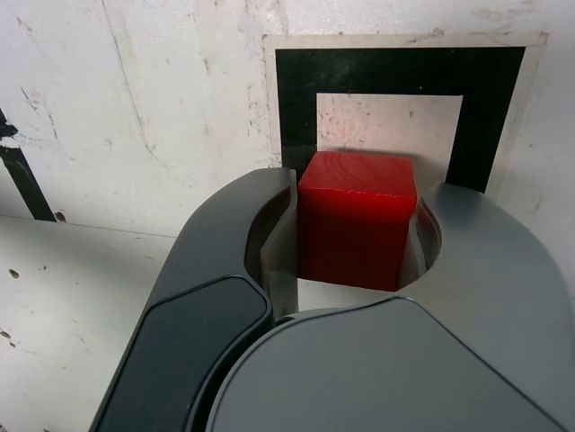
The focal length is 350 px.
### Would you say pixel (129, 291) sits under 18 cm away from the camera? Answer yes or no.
no

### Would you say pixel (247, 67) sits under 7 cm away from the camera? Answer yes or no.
no

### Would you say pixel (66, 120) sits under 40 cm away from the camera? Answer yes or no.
yes

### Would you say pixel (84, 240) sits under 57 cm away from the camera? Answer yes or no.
yes

